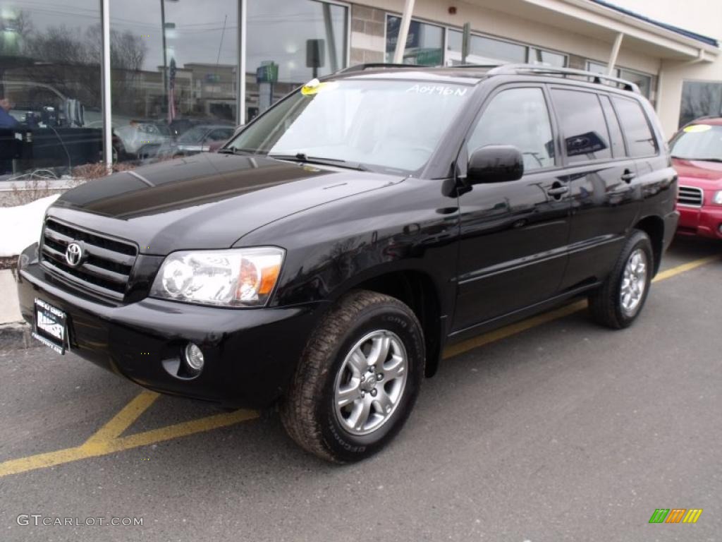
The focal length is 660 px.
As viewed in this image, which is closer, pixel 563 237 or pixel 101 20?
pixel 563 237

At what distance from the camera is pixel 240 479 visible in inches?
117

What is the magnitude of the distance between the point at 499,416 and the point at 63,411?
2.39 m

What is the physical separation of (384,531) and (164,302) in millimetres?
1271

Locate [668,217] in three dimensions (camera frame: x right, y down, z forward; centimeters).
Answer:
(259, -45, 553)

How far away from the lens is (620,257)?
492cm

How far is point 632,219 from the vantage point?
4934 millimetres

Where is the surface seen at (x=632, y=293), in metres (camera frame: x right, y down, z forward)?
(2.16, 0.18, 5.23)

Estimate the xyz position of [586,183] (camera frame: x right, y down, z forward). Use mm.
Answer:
(1473, -574, 4301)

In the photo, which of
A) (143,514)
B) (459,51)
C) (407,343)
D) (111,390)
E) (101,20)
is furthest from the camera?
(459,51)

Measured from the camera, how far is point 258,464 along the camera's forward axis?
310 centimetres

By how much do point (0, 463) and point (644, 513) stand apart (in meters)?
2.90

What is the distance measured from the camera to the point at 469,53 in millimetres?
12180

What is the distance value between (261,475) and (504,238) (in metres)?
1.78

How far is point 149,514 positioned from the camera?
2.69 metres

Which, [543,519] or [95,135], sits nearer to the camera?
[543,519]

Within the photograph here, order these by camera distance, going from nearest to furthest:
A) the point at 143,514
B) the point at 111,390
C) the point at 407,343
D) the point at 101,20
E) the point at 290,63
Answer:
1. the point at 143,514
2. the point at 407,343
3. the point at 111,390
4. the point at 101,20
5. the point at 290,63

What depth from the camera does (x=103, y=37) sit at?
773 cm

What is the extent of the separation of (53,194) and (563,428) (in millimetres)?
5524

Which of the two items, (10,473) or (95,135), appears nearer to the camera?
(10,473)

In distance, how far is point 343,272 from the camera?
2.83m

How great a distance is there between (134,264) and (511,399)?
2.32 meters

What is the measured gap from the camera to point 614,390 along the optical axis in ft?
13.4
